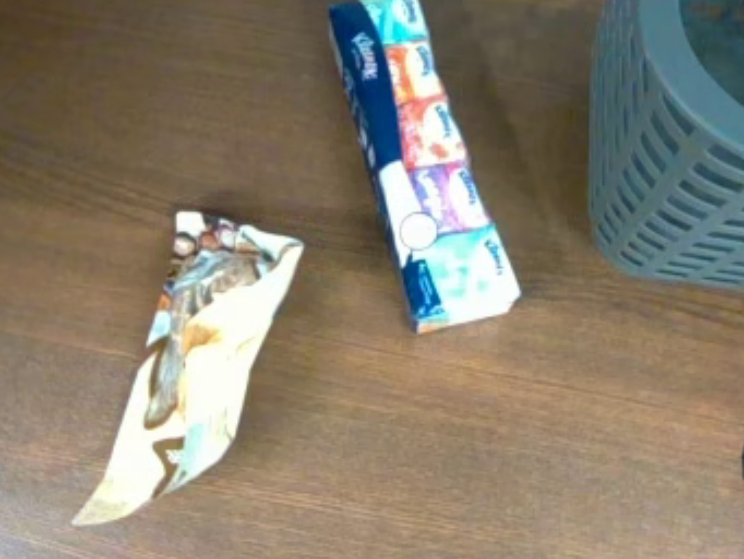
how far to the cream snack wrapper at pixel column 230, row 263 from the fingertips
I'd put it at 15.8 inches.
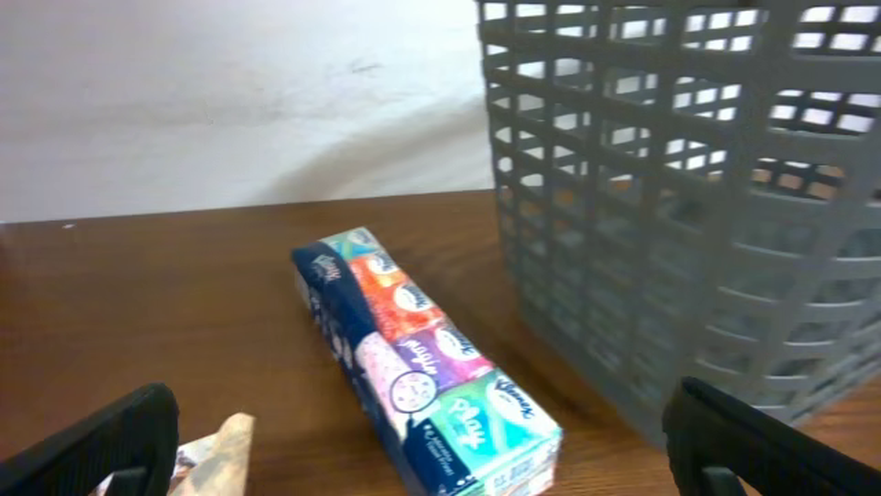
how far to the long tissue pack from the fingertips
I'd put it at 5.5 inches.
